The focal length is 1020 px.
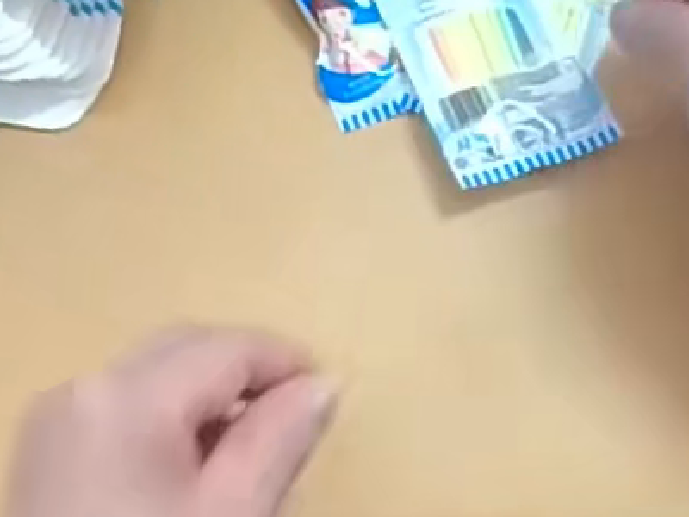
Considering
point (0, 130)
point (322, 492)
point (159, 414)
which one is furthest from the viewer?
point (0, 130)

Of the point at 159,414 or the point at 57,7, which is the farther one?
the point at 57,7

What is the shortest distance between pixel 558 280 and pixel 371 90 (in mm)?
106

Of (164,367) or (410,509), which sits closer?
(164,367)

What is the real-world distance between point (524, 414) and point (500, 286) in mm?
48

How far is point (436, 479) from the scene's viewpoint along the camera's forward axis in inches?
14.37

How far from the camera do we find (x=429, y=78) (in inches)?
15.68

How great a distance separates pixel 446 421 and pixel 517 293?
55mm

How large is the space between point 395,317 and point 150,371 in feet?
0.48

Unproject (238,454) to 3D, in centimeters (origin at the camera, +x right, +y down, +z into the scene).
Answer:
(-2.7, 5.1, 26.3)

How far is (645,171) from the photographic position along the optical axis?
1.253ft

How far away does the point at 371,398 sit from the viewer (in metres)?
0.37

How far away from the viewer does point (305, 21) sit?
42.0 centimetres

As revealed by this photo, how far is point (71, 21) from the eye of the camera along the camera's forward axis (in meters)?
0.39

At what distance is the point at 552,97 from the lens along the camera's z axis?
0.40 m

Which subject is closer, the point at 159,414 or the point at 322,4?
the point at 159,414

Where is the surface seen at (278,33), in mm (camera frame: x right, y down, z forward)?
(-27, -93, 423)

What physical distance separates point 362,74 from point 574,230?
4.09 inches

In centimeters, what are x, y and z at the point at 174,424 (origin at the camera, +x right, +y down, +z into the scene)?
(-4.1, 4.0, 24.7)

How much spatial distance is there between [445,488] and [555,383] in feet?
0.18

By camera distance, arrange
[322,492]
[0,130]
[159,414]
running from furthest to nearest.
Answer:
1. [0,130]
2. [322,492]
3. [159,414]

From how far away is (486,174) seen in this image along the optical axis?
38.4 cm

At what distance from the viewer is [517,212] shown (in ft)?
1.27
